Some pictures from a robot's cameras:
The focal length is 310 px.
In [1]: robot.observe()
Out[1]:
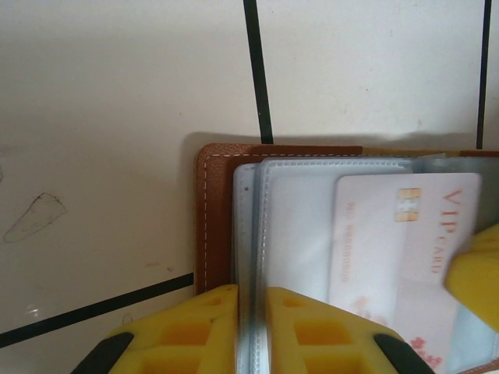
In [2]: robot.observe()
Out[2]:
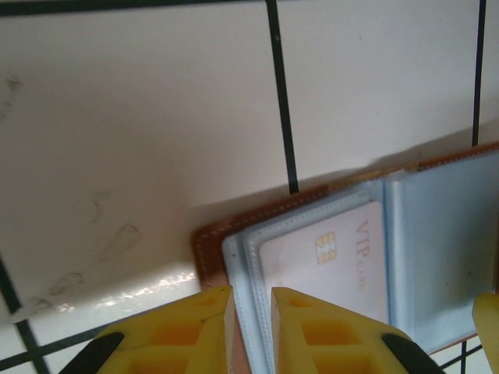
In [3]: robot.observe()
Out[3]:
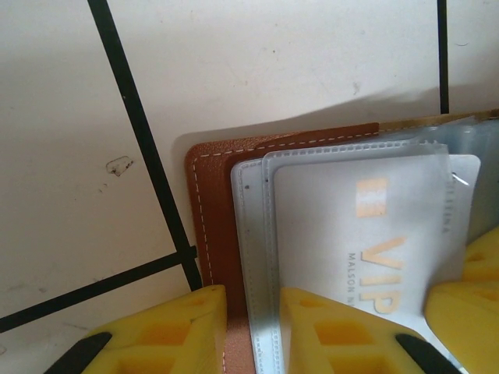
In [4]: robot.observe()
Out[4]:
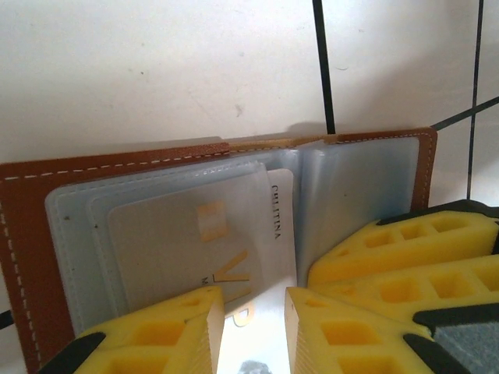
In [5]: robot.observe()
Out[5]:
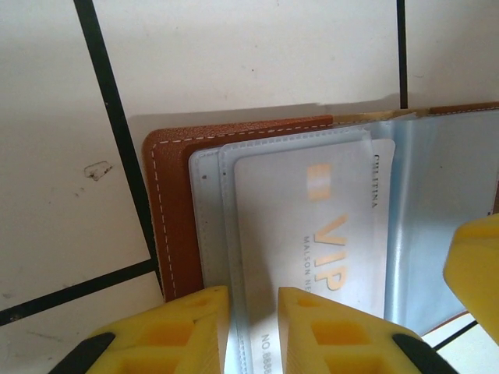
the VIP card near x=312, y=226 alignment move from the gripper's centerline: Right 19 mm / up 18 mm.
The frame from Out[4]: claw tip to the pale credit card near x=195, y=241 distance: 27 mm.
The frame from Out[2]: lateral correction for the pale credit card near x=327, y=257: Right 29 mm.
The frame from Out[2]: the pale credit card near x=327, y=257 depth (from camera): 119 mm.
